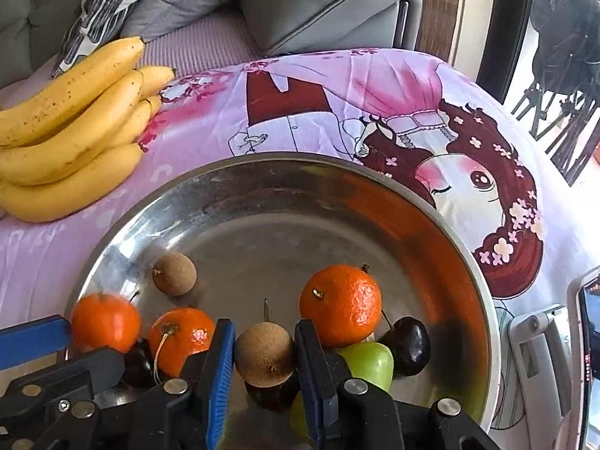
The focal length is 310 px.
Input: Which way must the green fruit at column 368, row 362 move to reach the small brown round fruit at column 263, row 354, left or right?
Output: left
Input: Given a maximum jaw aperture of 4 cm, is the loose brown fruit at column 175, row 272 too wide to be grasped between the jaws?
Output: no
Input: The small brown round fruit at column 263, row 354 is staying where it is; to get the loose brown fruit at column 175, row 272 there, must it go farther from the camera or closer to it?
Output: closer
